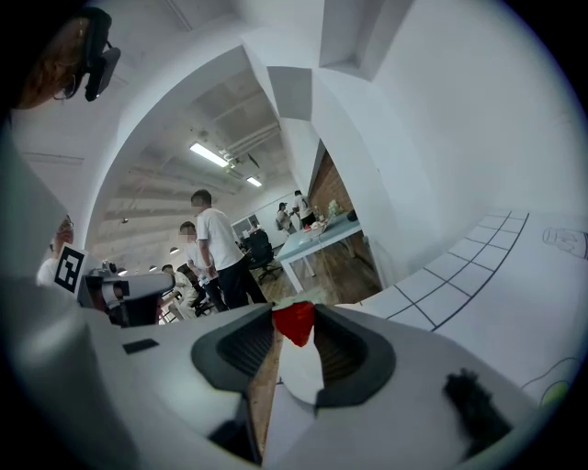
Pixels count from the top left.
### I'd like to know the distance between the strawberry at x=296, y=322 and the surface at x=222, y=114. Answer in a sentence.
That's roughly 294 cm.

### I'd like to know the distance between the surface at x=209, y=294 and the surface at x=391, y=256. Answer in a sentence.
That's roughly 207 cm.

### I'd like to know the distance between the surface at x=321, y=259 and the surface at x=344, y=125. Answer in a sentence.
That's roughly 250 cm.

### I'd like to know the distance between the surface at x=271, y=138 and the surface at x=238, y=190. Answer in a sentence.
That's roughly 278 cm.

### Is the camera closer to the surface at x=271, y=138 than to the surface at x=238, y=190?
yes

### Which is the more faraway one, the strawberry at x=296, y=322 or the surface at x=222, y=114? Tell me briefly.
The surface at x=222, y=114.

